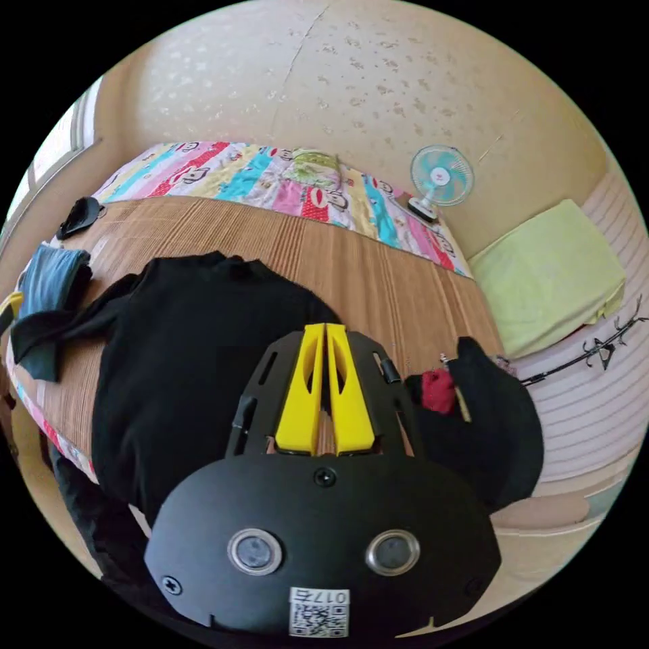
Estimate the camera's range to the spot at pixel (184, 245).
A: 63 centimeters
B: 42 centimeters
B

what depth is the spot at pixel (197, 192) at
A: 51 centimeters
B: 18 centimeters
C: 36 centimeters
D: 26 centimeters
A

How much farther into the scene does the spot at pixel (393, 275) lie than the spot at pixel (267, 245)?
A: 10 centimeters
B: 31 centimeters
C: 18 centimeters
A

